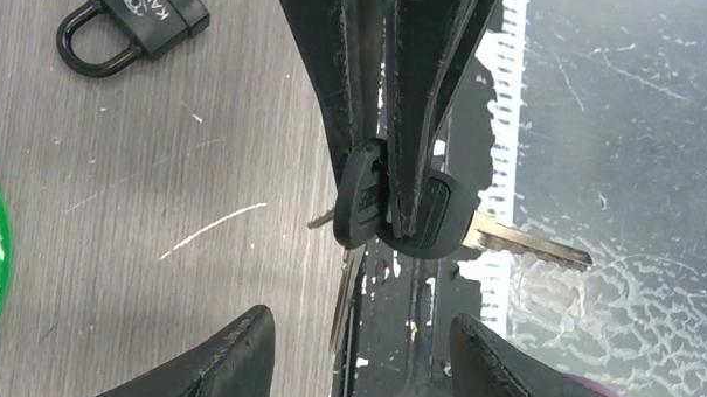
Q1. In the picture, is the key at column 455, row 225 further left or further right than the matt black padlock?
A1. right

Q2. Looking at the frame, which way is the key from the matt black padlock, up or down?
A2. down

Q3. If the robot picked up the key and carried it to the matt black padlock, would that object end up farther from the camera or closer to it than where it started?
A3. farther

